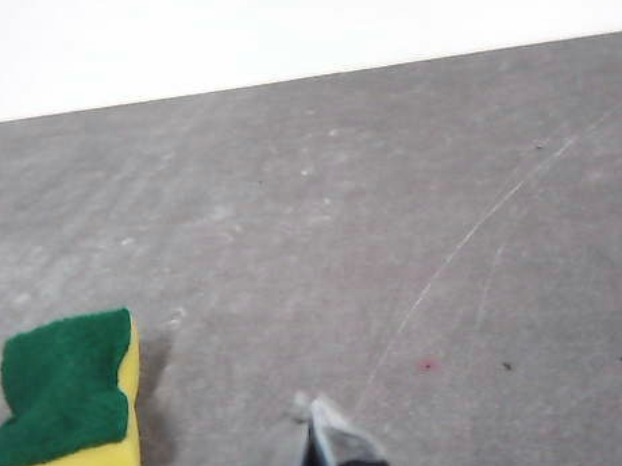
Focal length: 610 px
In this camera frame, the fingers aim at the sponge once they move down.
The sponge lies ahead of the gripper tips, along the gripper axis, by 4 inches.
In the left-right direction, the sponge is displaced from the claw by 4 inches to the left.
